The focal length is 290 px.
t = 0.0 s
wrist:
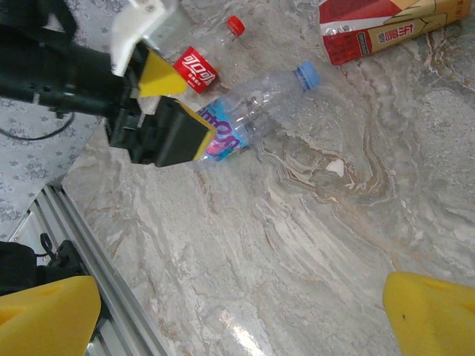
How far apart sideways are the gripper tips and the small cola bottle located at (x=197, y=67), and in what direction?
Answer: Left: 63 mm
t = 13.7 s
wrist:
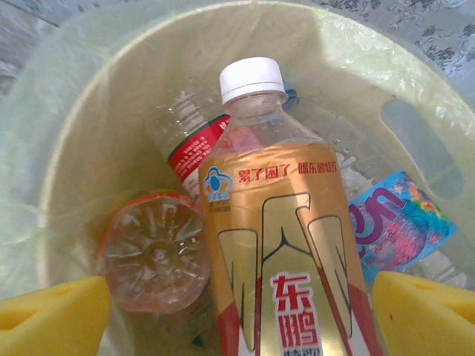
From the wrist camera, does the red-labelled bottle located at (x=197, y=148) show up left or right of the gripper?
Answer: Left
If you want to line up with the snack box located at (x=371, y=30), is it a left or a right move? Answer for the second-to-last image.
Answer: Right
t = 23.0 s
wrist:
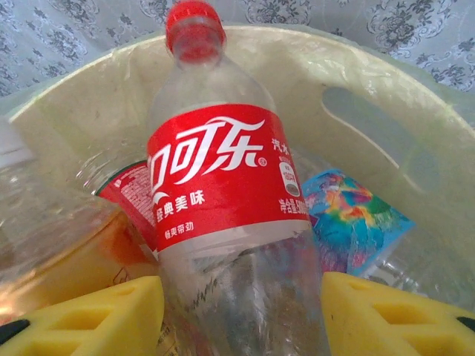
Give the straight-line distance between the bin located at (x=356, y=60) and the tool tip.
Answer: Around 133 mm
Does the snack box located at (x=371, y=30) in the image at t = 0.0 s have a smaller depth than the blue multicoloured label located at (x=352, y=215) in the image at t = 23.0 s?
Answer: No
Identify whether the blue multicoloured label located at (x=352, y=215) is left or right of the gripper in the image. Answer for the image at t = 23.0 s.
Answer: Right
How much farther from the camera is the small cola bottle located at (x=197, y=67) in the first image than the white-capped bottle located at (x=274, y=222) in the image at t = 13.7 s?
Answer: 334 mm
